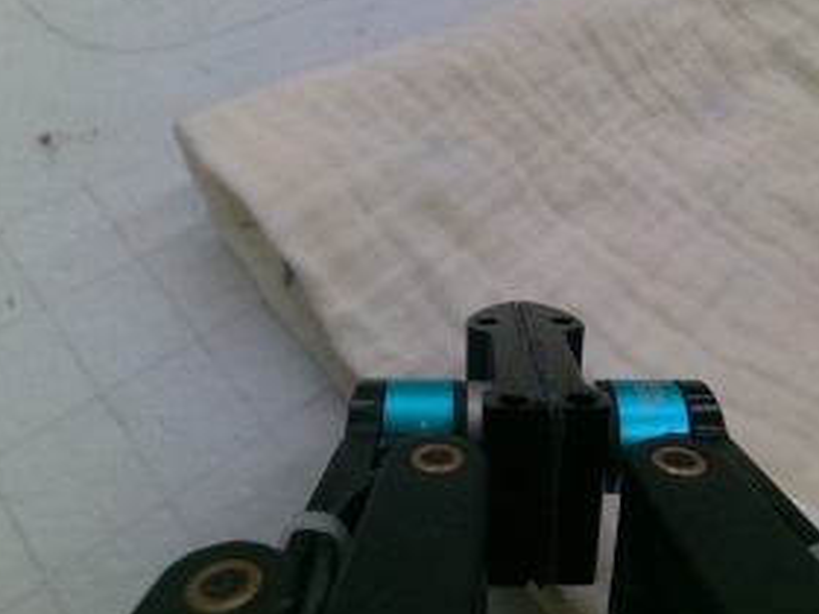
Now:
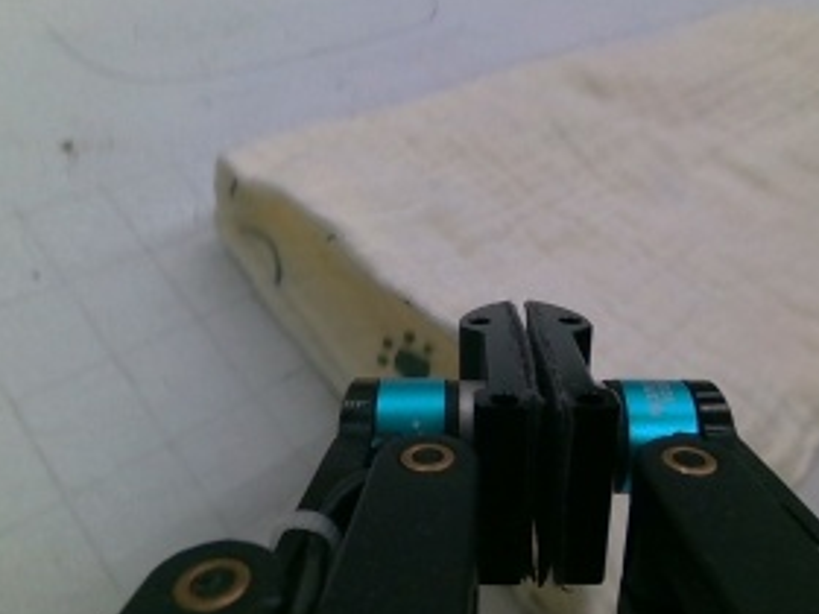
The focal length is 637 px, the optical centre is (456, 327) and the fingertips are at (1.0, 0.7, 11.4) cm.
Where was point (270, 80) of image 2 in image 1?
[277, 35]
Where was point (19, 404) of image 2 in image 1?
out of view
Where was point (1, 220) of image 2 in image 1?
out of view
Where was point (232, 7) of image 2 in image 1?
out of view
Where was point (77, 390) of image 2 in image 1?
[59, 440]
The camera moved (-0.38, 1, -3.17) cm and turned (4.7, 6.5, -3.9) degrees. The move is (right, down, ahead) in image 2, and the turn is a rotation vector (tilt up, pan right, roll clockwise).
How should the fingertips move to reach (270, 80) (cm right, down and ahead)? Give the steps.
Match in image 1: (277, 35)
Lens distortion: small
With the camera's turn undone = (277, 35) rotated by (-4.7, -6.5, 3.9) degrees = (223, 73)
Shift in x = 223 - 270 = -47 px
Pixels from centre = 223 - 456 = -233 px
Depth = (focal length * move right - pixels from centre * move ahead) / shift = (637 * (-0.38) - (-233) * (-3.17)) / (-47) = (-242.06 - 738.61) / (-47) = -980.67 / (-47) = 20.9 cm
Right of the camera = (x - centre x) * depth / focal length = (270 - 456) * 20.9 / 637 = -6.1 cm
Down from the camera = (y - centre y) * depth / focal length = (80 - 327) * 20.9 / 637 = -8.1 cm
Offset = (right, down, depth) - fingertips = (-6.1, -8.1, 20.9) - (1.0, 0.7, 11.4) = (-7.1, -8.8, 9.5) cm
Would the fingertips close on that exact spot? no
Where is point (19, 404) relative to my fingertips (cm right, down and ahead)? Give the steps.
Match in image 1: out of view, so can't triangulate
Depth by eye ≈ 12.5 cm
Right of the camera = (x - centre x) * depth / focal length = (19 - 456) * 12.5 / 637 = -8.6 cm
Down from the camera = (y - centre y) * depth / focal length = (404 - 327) * 12.5 / 637 = 1.5 cm
Offset = (right, down, depth) - fingertips = (-8.6, 1.5, 12.5) - (1.0, 0.7, 11.4) = (-9.6, 0.8, 1.1) cm
Would the fingertips close on that exact spot? no
